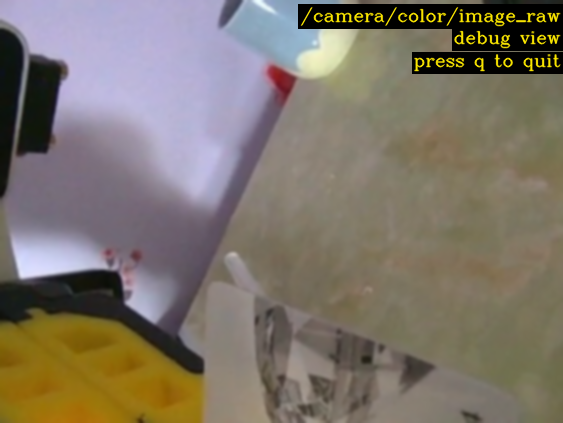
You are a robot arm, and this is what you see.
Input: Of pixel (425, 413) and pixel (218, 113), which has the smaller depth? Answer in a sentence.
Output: Pixel (425, 413) is closer to the camera.
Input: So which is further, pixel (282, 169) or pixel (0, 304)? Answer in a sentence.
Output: Pixel (282, 169) sits farther back.
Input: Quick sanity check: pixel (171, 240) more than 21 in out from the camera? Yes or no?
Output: yes
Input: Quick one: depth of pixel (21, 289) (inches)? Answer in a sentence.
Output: The camera is 6.1 in from pixel (21, 289).
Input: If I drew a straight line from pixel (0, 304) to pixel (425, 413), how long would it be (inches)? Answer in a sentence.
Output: I'd say 4.3 in.
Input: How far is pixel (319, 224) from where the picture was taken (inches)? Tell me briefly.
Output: Maybe 18.3 in.
